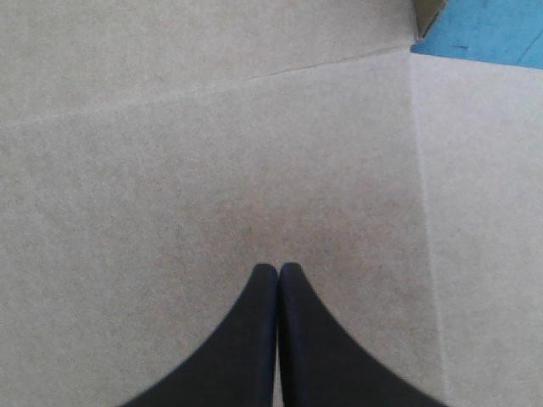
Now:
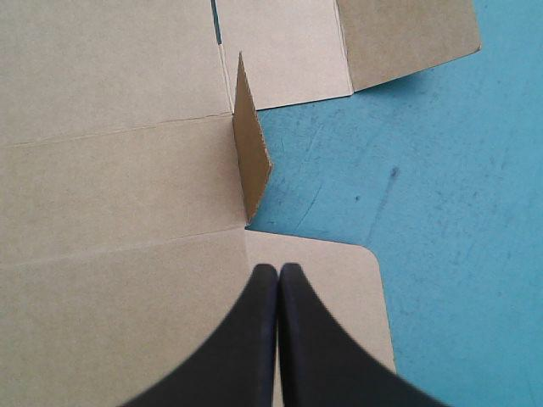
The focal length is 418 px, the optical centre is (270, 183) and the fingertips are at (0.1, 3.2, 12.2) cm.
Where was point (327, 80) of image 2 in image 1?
out of view
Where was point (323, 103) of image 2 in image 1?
out of view
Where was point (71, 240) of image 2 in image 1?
[84, 82]
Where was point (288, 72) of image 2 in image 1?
out of view
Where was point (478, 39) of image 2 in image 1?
out of view
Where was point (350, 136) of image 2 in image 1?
out of view
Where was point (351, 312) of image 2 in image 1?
out of view
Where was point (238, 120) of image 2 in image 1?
out of view
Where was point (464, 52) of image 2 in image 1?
out of view
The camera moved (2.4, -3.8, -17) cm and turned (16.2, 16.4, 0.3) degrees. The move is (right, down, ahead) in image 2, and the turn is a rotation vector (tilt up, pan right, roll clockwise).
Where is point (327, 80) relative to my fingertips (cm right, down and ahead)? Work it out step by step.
Same point in image 1: out of view, so can't triangulate
Estimated depth: about 35.7 cm
Right of the camera = (x - centre x) * depth / focal length = (327 - 270) * 35.7 / 418 = 4.9 cm
Down from the camera = (y - centre y) * depth / focal length = (80 - 183) * 35.7 / 418 = -8.8 cm
Offset = (right, down, depth) - fingertips = (4.9, -8.8, 35.7) - (0.1, 3.2, 12.2) = (4.8, -12.0, 23.5) cm
Between the fingers? no
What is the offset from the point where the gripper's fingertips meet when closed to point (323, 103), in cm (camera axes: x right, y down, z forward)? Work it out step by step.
Same point in image 1: out of view, so can't triangulate
Estimated depth: about 35.6 cm
Right of the camera = (x - centre x) * depth / focal length = (323 - 270) * 35.6 / 418 = 4.5 cm
Down from the camera = (y - centre y) * depth / focal length = (103 - 183) * 35.6 / 418 = -6.8 cm
Offset = (right, down, depth) - fingertips = (4.5, -6.8, 35.6) - (0.1, 3.2, 12.2) = (4.4, -10.0, 23.4) cm
Between the fingers? no
